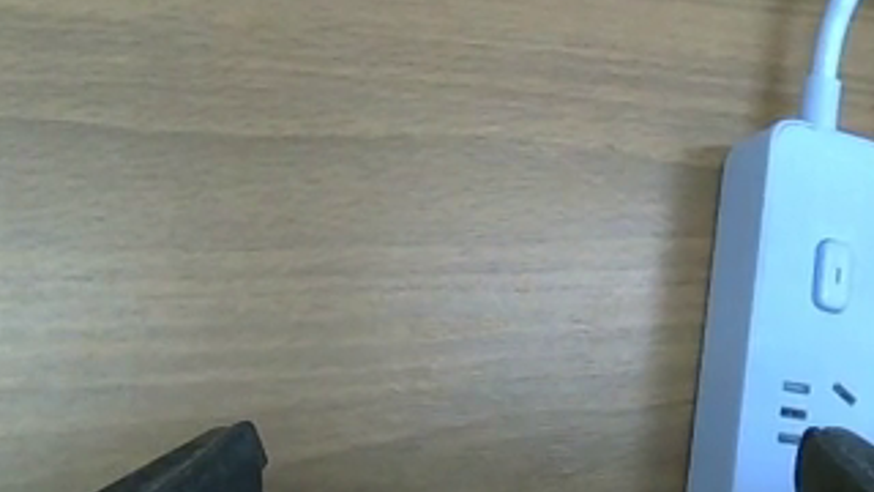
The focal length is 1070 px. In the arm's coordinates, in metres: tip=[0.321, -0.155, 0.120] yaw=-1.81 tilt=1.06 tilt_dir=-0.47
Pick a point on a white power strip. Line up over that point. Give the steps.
White power strip: pixel (815, 200)
Where the gripper would land: (368, 458)
Error right in the image ≈ 0.105 m
Error up in the image ≈ 0.064 m
Image right, in the arm's axes = (cos(yaw), sin(yaw)) = (cos(-1.81), sin(-1.81)) = (-0.237, -0.972)
Image up, in the arm's axes = (-sin(yaw), cos(yaw)) = (0.972, -0.237)
Move = error right × image right + error up × image up = 0.105 × (-0.237, -0.972) + 0.064 × (0.972, -0.237) = (0.037, -0.117) m
New position = tip + move = (0.321, -0.155) + (0.037, -0.117) = (0.358, -0.272) m
Distance to move = √(0.037² + (-0.117)²) = 0.123 m
Lined up before the move (within 0.02 m)? 0.123 ≥ 0.02, so no
